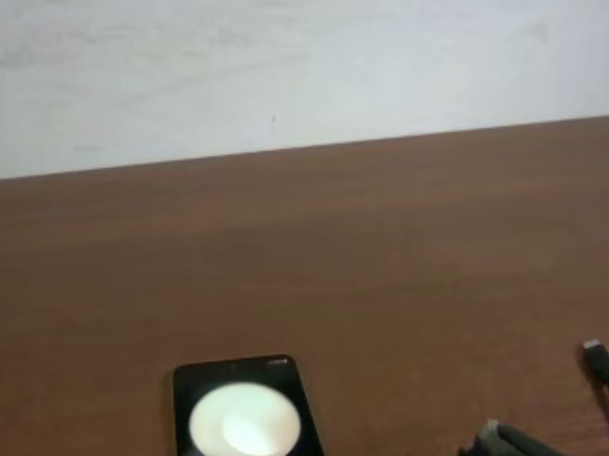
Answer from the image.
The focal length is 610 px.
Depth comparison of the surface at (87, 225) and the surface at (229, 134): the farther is the surface at (229, 134).
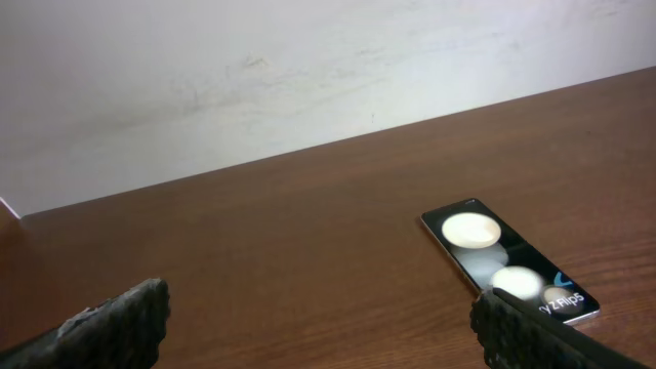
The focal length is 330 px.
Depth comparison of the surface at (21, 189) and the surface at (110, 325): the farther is the surface at (21, 189).
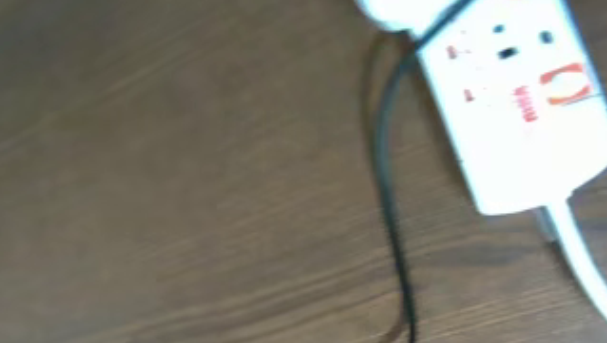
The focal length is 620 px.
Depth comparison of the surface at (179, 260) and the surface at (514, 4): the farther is the surface at (179, 260).
